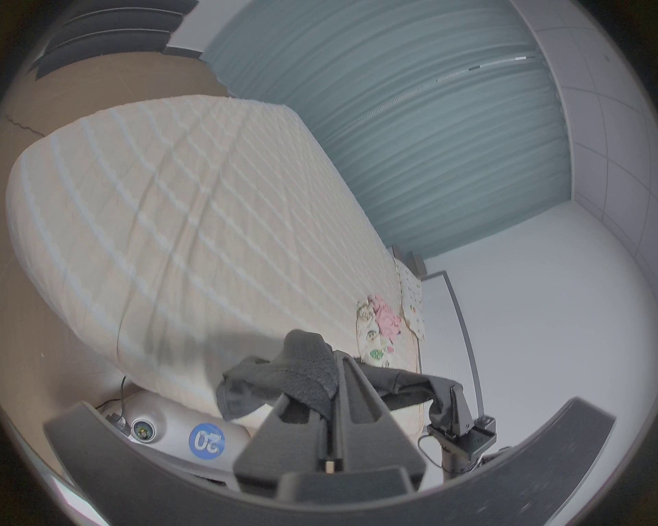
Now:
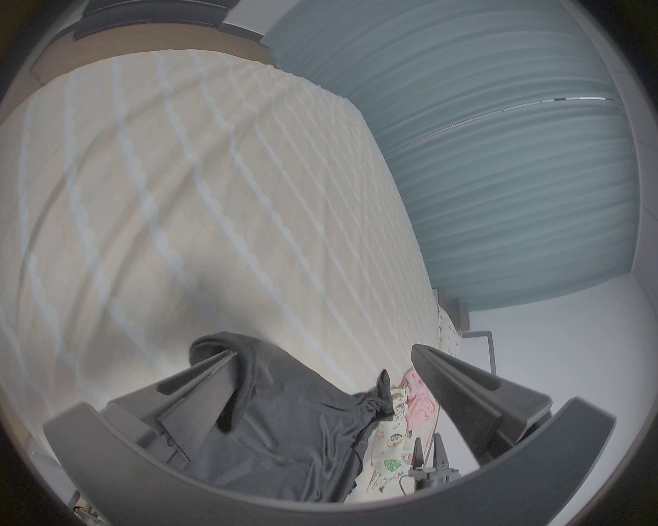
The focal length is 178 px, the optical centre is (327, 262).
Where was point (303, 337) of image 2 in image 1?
[288, 251]
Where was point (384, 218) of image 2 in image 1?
[327, 191]
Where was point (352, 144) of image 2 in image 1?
[295, 142]
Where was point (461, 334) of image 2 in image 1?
[420, 278]
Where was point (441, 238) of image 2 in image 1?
[384, 202]
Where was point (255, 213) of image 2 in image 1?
[251, 191]
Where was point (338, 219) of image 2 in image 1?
[294, 192]
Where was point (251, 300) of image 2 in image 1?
[259, 230]
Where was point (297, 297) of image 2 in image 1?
[281, 231]
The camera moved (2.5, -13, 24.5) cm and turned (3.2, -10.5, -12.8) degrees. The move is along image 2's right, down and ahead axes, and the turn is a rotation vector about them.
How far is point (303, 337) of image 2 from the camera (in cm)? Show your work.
In image 1: (288, 251)
Lens distortion: small
Without the rotation = (288, 251) rotated by (-3.2, 10.5, 12.8) degrees = (323, 256)
Parallax in y = 256 - 337 = -81 px
Pixels from centre = 256 - 262 = -6 px
Depth = (focal length * move down - pixels from centre * move ahead) / parallax = (178 * (-13) - (-6) * 24.5) / (-81) = (-2314 - (-147)) / (-81) = -2167 / (-81) = 26.8 cm
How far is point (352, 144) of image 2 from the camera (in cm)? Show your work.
In image 1: (295, 142)
Lens distortion: too large to triangulate
Depth by eye ≈ 58.8 cm
